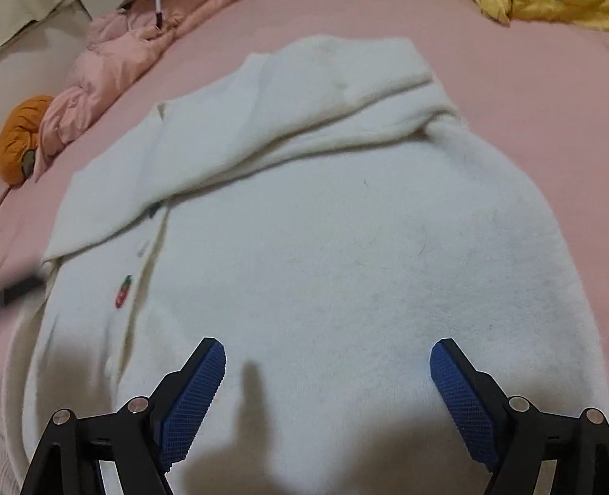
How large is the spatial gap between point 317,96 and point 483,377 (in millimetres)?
204

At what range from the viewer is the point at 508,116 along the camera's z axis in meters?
0.17

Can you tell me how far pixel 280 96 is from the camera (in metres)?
0.22

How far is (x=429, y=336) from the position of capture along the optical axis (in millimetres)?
108

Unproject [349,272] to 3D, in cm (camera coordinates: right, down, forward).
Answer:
(2.0, 1.1, 13.5)

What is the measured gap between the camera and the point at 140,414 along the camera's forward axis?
0.205ft

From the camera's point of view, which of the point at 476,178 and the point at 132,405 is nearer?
the point at 132,405

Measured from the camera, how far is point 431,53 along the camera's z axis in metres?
0.24

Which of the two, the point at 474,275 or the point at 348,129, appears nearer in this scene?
the point at 474,275

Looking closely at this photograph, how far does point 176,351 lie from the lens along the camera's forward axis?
0.469 ft

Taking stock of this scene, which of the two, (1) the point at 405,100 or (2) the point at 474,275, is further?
(1) the point at 405,100

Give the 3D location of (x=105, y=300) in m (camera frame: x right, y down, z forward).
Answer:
(-0.152, 0.037, 0.188)

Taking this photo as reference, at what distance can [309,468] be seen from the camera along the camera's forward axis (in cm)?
9.4

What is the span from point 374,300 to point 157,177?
8.33 inches

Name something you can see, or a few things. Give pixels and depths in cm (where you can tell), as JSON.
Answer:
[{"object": "white cardigan", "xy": [328, 239], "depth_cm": 14.9}, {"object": "pink bed", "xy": [571, 98]}]

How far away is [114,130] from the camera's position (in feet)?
1.44

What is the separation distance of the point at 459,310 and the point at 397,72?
18.9 cm

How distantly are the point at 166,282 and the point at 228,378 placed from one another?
0.259 feet
